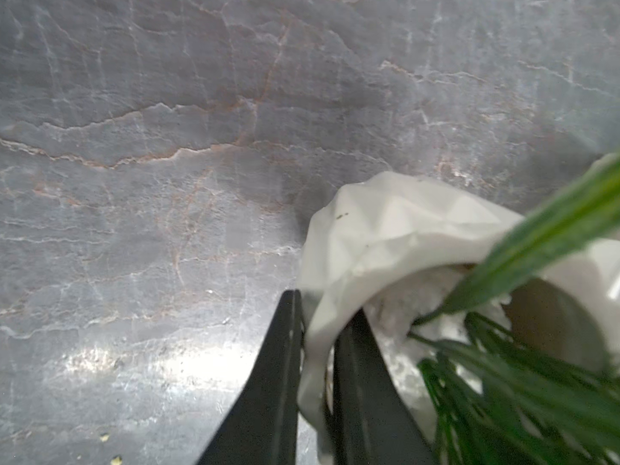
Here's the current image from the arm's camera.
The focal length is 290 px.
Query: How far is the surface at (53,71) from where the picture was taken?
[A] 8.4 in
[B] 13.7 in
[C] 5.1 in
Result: C
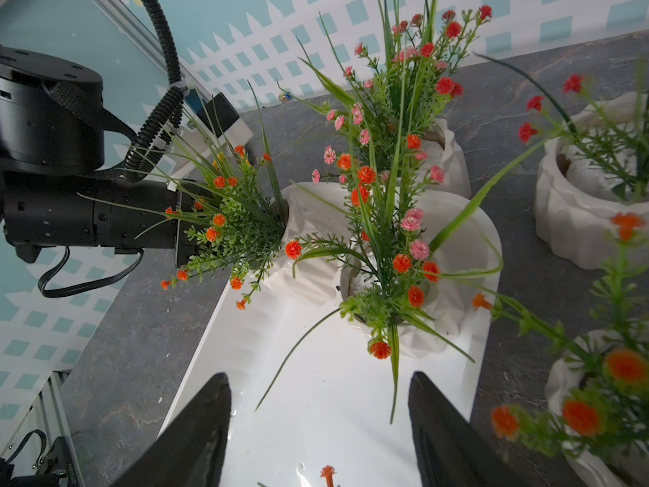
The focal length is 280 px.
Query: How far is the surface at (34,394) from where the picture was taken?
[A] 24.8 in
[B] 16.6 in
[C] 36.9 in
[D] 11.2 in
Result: A
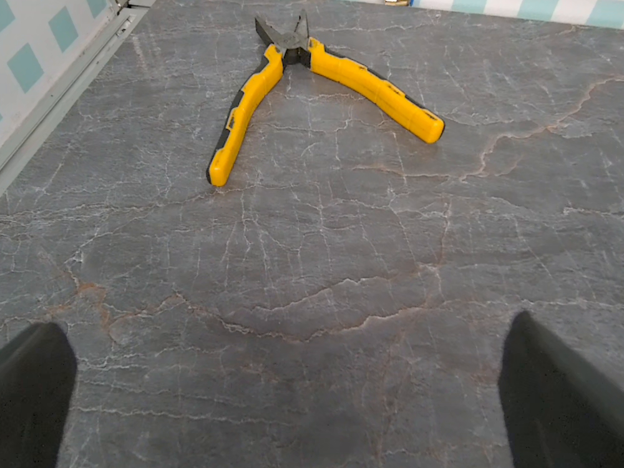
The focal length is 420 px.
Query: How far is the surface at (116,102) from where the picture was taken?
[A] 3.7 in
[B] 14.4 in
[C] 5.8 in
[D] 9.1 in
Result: B
